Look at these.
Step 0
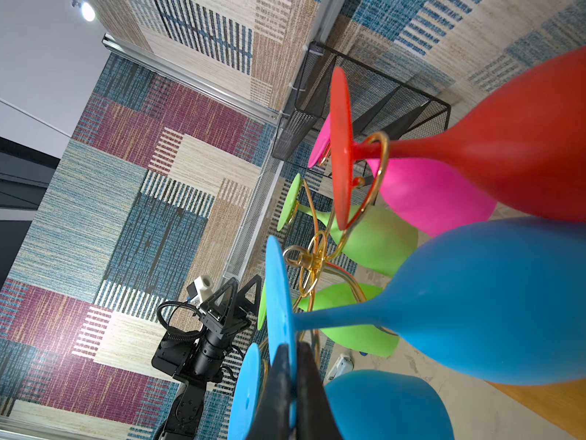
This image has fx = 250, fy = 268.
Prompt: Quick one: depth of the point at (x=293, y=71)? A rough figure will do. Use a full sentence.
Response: The camera sees the point at (x=293, y=71) at a depth of 59cm.

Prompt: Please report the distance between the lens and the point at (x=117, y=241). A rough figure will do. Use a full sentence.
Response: The distance between the lens and the point at (x=117, y=241) is 73cm.

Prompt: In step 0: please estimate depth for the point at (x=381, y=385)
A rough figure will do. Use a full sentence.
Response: In camera coordinates, the point at (x=381, y=385) has a depth of 21cm.

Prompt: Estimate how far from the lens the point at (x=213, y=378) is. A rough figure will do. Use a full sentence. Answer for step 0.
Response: Looking through the camera, the point at (x=213, y=378) is about 51cm away.

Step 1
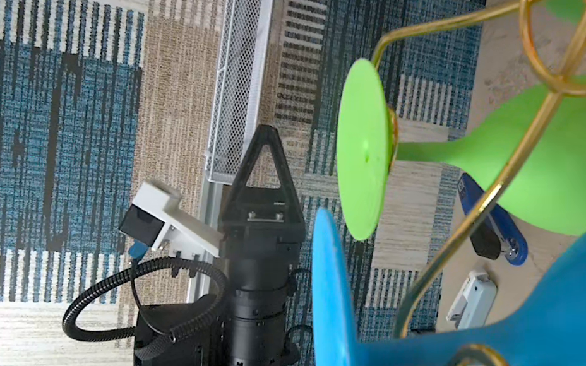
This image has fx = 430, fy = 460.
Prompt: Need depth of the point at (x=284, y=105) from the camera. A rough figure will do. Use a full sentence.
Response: In camera coordinates, the point at (x=284, y=105) has a depth of 69cm.

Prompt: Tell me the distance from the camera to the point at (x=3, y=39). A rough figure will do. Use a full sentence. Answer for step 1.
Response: Seen from the camera, the point at (x=3, y=39) lies at a depth of 61cm.

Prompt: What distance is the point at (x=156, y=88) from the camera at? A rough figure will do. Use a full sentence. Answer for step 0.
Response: The z-distance from the camera to the point at (x=156, y=88) is 77cm.

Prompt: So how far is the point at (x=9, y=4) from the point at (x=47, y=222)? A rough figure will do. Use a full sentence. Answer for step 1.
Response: The distance from the point at (x=9, y=4) to the point at (x=47, y=222) is 27cm.

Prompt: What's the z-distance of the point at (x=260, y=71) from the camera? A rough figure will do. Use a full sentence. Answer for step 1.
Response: The estimated depth of the point at (x=260, y=71) from the camera is 58cm.

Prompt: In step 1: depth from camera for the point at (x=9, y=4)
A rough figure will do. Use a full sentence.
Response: From where the picture was taken, the point at (x=9, y=4) is about 61cm away.

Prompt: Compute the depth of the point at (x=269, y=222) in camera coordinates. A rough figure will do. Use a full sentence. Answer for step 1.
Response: The camera sees the point at (x=269, y=222) at a depth of 35cm.

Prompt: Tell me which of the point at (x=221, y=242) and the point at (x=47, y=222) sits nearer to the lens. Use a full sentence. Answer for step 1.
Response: Comparing the point at (x=221, y=242) and the point at (x=47, y=222), the smaller distance from the camera belongs to the point at (x=221, y=242).

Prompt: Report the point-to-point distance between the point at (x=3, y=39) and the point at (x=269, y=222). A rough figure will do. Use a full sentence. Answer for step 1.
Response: The distance from the point at (x=3, y=39) to the point at (x=269, y=222) is 48cm.

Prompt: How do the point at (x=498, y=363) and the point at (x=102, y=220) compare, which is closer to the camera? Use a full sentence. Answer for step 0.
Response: Comparing the point at (x=498, y=363) and the point at (x=102, y=220), the smaller distance from the camera belongs to the point at (x=498, y=363).

